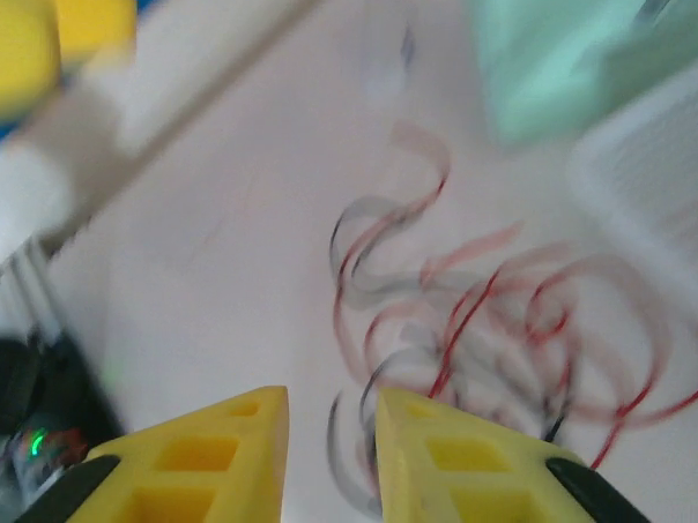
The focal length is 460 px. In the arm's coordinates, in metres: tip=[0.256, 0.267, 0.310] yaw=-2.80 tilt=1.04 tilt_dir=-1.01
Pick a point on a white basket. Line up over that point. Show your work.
White basket: at (635, 165)
Spot straight below the gripper: (470, 485)
Error right in the image ≈ 0.156 m
Error up in the image ≈ 0.209 m
Image right, in the arm's axes = (cos(yaw), sin(yaw)) = (cos(-2.80), sin(-2.80)) = (-0.942, -0.335)
Image up, in the arm's axes = (-sin(yaw), cos(yaw)) = (0.335, -0.942)
Move = error right × image right + error up × image up = 0.156 × (-0.942, -0.335) + 0.209 × (0.335, -0.942) = (-0.077, -0.249) m
Target = tip + move = (0.256, 0.267) + (-0.077, -0.249) = (0.179, 0.018) m
Distance to move = √((-0.077)² + (-0.249)²) = 0.261 m
Lined up before moving (within 0.02 m)? 0.261 ≥ 0.02, so no
